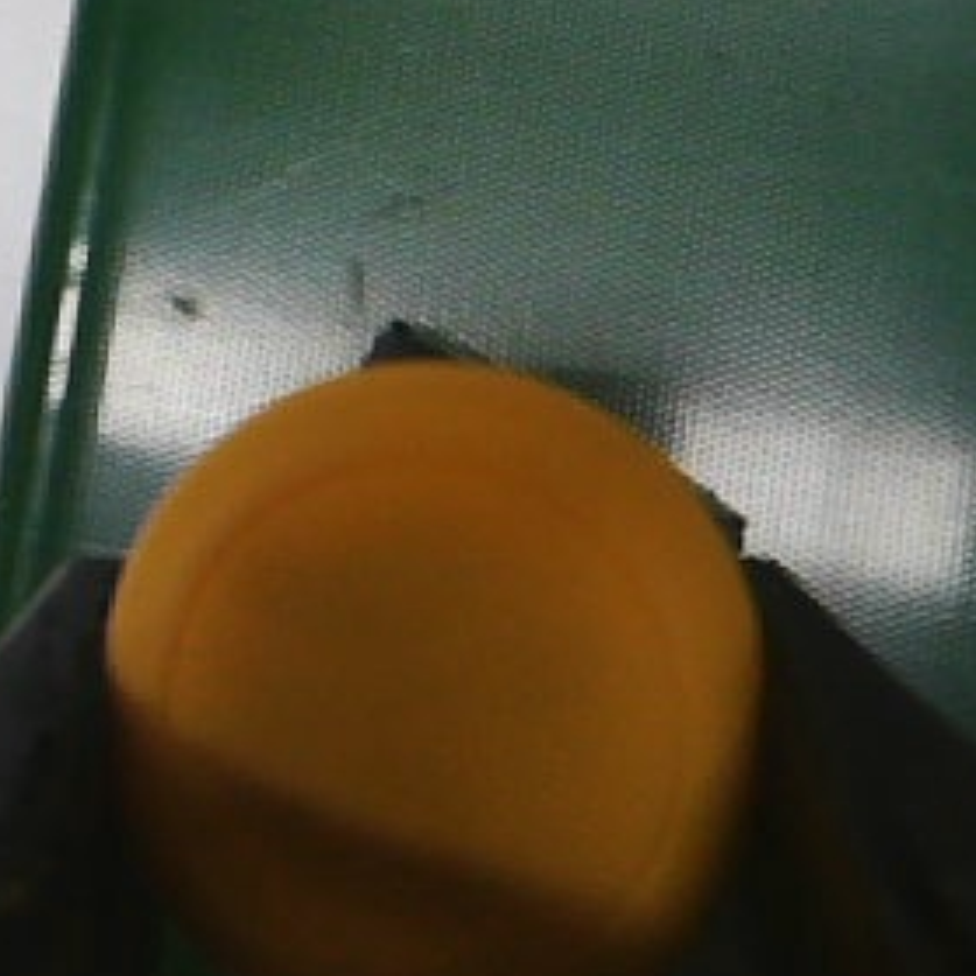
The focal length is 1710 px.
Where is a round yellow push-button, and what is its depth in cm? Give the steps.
Location: (439, 634)
Endpoints: (123, 748), (755, 672)
Apparent size = sqrt((755 - 123)^2 + (748 - 672)^2) = 637 px
Real size ≈ 3.8 cm
Distance = focal length * real size / apparent size = 1710 * 3.8 / 637 = 10.2 cm
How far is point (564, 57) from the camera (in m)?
0.192
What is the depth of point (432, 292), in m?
0.191
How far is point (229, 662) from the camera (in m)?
0.101
